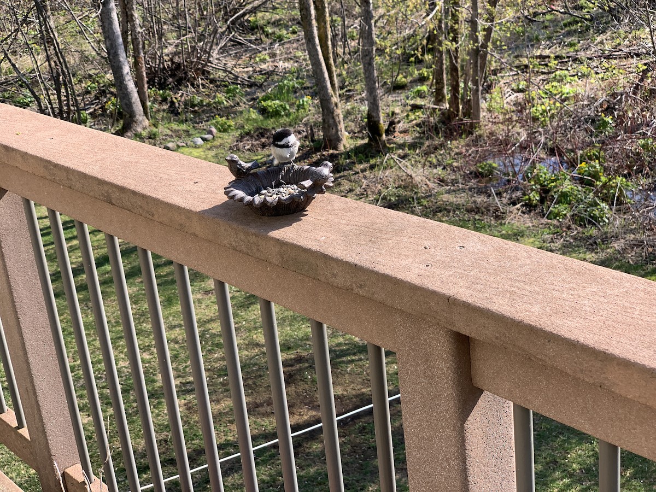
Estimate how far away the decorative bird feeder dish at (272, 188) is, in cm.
121.6
